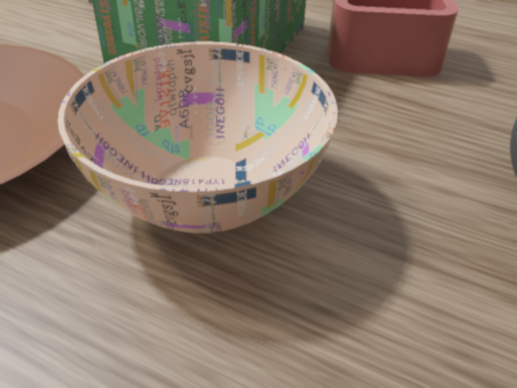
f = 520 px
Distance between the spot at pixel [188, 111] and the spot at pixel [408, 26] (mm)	163
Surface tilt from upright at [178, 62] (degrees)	14
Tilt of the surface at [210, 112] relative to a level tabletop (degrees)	53
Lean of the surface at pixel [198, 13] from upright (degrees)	0
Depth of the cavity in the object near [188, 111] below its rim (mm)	52
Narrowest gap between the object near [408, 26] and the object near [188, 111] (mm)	101
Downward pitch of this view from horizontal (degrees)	41
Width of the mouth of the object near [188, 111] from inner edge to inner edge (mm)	116
